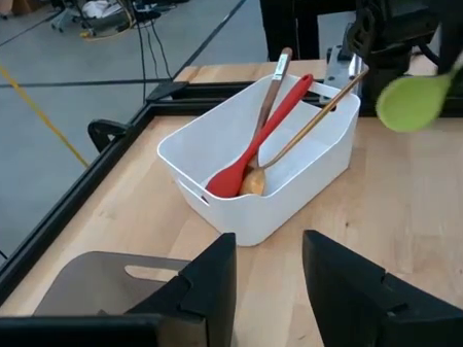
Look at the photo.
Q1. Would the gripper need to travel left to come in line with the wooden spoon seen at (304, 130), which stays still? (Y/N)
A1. N

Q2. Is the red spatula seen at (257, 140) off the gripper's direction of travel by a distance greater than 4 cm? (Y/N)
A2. N

